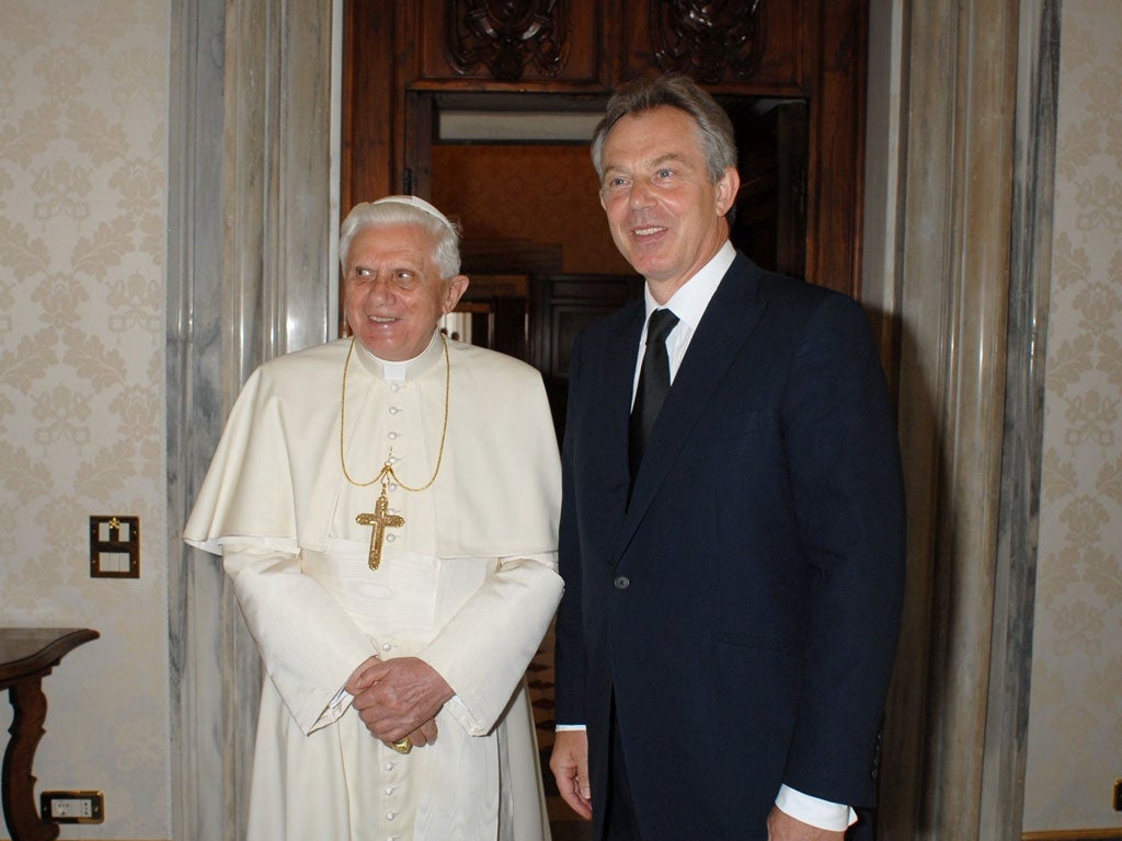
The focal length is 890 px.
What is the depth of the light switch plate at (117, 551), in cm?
291.6
